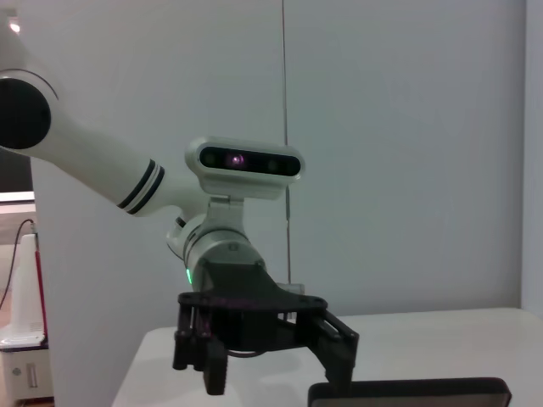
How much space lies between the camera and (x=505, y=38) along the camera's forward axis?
78.9cm

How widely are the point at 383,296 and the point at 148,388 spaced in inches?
15.94

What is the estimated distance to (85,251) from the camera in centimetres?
76.8

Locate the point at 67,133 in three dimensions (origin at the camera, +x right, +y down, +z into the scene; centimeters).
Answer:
(-16.3, -5.6, 40.2)

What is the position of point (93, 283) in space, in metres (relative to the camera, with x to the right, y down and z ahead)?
(-0.275, 0.118, 0.776)

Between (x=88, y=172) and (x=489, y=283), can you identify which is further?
(x=489, y=283)

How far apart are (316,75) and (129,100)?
0.894ft

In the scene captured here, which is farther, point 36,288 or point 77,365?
point 36,288

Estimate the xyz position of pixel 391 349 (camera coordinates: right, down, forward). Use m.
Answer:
(0.149, 0.188, 0.672)

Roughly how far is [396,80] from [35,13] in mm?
521

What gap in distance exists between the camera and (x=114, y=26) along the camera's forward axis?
723 mm

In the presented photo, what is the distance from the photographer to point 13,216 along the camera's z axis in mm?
4803

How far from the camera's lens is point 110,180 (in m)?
0.428

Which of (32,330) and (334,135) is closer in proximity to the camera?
(334,135)

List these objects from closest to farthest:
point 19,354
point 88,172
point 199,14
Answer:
point 88,172 < point 199,14 < point 19,354

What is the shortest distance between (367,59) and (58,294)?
0.580m

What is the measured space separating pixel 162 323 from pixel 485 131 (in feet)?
1.912

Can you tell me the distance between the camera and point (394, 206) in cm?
80.6

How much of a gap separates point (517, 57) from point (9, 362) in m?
1.862

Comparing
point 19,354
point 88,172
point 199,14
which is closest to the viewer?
point 88,172

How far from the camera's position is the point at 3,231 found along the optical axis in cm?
432.6

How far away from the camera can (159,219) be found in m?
0.767

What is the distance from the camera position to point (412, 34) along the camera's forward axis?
768mm
